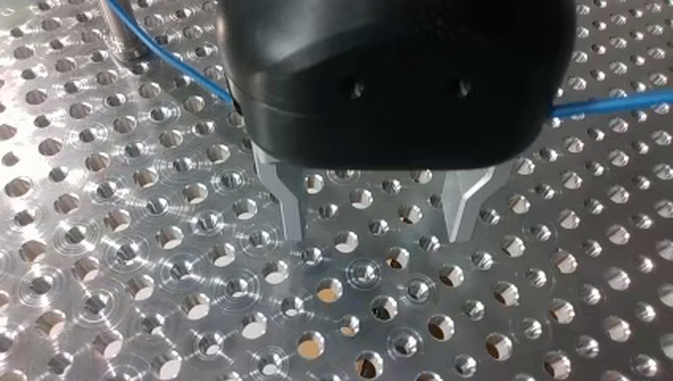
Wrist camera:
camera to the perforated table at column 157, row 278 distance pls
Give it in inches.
6.5 in

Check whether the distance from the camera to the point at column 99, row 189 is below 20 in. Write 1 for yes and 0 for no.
1

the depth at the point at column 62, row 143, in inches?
7.5 in

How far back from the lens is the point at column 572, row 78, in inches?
9.3 in

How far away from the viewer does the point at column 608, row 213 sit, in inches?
7.7 in

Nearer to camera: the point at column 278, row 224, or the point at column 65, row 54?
The point at column 278, row 224

